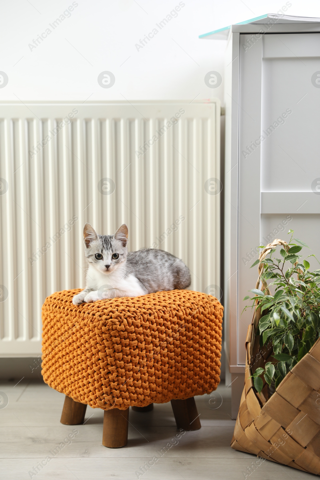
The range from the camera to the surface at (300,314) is 980 mm.
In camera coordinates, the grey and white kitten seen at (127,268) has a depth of 1106 mm.
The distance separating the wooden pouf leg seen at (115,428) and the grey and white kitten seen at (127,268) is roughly 397 mm.
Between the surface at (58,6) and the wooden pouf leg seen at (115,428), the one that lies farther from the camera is the surface at (58,6).
